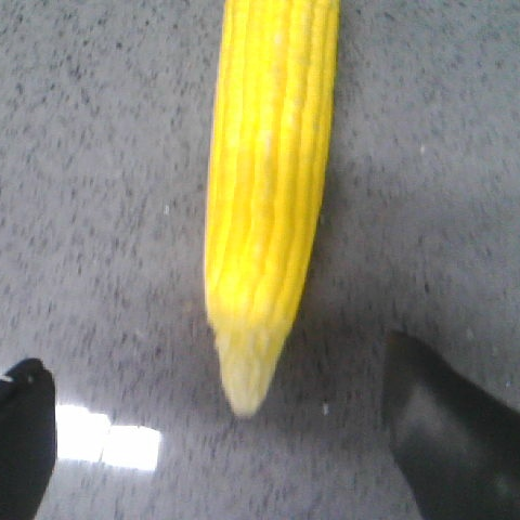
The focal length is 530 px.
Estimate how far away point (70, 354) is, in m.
0.233
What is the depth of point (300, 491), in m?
0.229
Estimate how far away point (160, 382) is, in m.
0.233
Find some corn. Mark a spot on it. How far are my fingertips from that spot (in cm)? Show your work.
Where the fingertips would meet: at (226, 393), depth ≈ 11.7 cm
Corn: at (273, 102), depth ≈ 20.7 cm
Ahead = object depth - fingertip depth = 20.7 - 11.7 = 9.0 cm
Right of the fingertips ≈ 2.0 cm
Down from the fingertips ≈ -8.8 cm
Total distance = √(ahead² + right² + down²) = √(9.0² + 2.0² + (-8.8)²) = 12.7 cm
